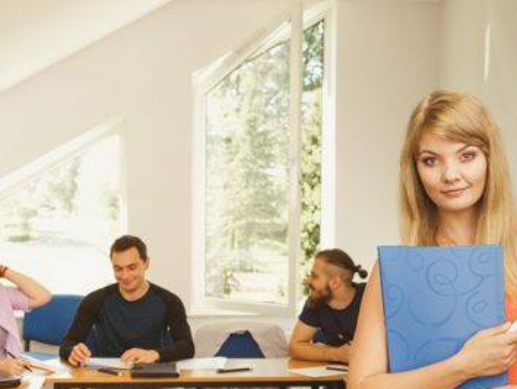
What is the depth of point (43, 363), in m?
4.46
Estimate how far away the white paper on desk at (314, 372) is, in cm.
445.3
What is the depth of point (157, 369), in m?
4.35
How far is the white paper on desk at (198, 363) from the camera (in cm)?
464.8
